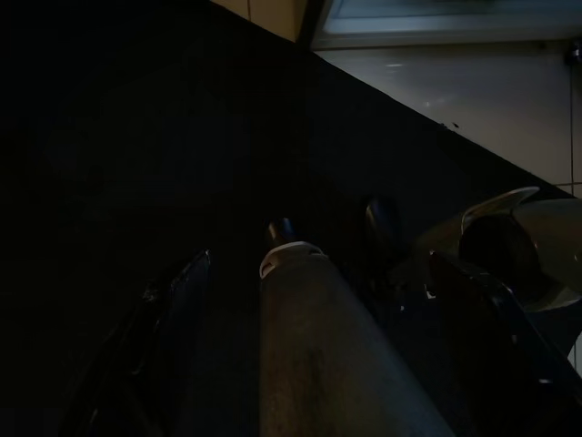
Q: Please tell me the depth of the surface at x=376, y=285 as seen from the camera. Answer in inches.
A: 22.1in.
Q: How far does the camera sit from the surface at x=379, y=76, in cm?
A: 66.6cm.
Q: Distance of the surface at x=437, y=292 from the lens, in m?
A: 0.104m.
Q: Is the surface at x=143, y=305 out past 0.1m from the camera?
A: No.
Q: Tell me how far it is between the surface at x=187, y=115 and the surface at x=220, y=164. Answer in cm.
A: 9.1cm.
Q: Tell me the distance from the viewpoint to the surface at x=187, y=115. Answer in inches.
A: 22.0in.
